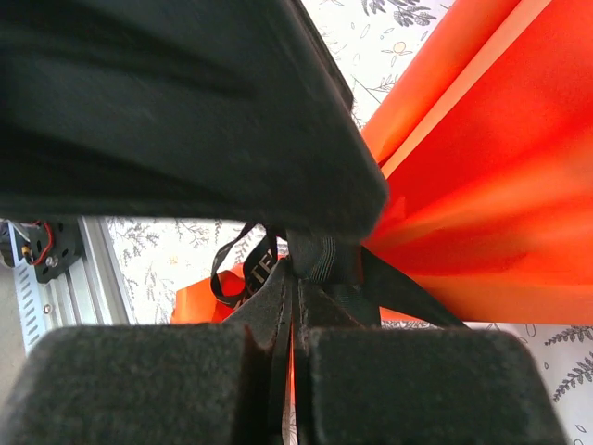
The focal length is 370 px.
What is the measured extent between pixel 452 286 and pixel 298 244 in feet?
0.274

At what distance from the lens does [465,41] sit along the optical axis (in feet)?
0.552

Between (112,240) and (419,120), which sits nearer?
(419,120)

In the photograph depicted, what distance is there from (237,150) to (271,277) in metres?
0.067

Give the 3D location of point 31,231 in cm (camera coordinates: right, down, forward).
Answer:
(-31.7, 1.2, 42.8)

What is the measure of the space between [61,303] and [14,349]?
0.092 m

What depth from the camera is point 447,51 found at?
0.173 m

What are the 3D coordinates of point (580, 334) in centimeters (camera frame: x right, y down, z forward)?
(15.0, 6.0, 19.2)

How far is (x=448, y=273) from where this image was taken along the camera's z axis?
0.554 ft

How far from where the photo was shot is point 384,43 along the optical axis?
281 millimetres

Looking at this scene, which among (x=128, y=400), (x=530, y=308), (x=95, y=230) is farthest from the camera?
(x=95, y=230)

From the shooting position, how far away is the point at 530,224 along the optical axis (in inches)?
6.05

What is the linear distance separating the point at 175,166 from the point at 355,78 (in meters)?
0.256

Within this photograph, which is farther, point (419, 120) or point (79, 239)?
point (79, 239)

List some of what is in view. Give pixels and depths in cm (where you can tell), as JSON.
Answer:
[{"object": "black ribbon", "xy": [321, 255], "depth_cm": 12.2}, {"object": "orange paper", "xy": [482, 167]}]

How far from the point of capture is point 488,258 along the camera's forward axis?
0.532ft

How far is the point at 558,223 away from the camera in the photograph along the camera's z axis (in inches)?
5.81

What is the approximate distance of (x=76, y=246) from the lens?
0.386 metres
